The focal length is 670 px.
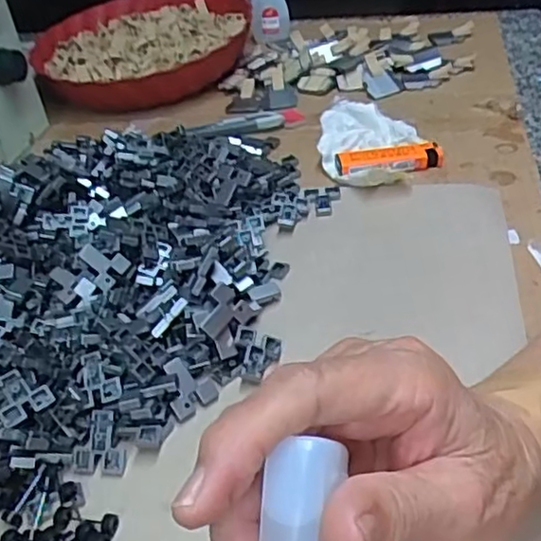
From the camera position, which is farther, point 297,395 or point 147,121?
point 147,121

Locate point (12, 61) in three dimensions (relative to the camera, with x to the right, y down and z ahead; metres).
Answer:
(-0.226, -0.184, 0.590)

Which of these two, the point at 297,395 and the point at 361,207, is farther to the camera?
the point at 361,207

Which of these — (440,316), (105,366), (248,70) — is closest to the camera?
(105,366)

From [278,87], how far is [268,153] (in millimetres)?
145

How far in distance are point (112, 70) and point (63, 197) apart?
0.246m

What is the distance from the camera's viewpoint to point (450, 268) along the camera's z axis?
43.3 centimetres

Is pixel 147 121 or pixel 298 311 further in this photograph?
pixel 147 121

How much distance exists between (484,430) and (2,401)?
0.258 meters

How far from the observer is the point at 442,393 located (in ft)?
0.650

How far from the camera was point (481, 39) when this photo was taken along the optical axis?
72.4 cm

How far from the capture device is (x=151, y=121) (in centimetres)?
65.1

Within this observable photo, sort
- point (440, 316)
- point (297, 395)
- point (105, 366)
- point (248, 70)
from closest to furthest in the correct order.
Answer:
point (297, 395) → point (105, 366) → point (440, 316) → point (248, 70)

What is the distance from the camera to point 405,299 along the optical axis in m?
0.415

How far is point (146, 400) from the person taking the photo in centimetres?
35.0

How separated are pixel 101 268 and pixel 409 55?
0.412m

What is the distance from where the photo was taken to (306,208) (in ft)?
1.589

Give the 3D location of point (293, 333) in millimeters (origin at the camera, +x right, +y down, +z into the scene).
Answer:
(13, 37, 398)

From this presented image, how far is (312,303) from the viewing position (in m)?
0.418

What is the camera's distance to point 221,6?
0.773 metres

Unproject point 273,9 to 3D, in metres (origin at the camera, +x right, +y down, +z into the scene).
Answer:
(0.003, -0.302, 0.775)

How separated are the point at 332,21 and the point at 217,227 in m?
0.435

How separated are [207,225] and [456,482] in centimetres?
28.9
